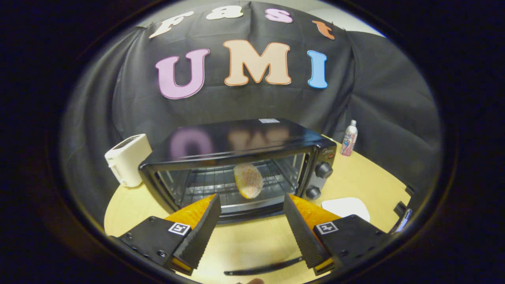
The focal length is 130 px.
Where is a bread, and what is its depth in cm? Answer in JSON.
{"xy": [248, 180], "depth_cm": 22.0}
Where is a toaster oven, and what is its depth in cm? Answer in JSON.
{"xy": [237, 157], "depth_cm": 16.4}
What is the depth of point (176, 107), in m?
0.549
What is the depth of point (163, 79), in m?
0.453
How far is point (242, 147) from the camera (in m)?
0.186
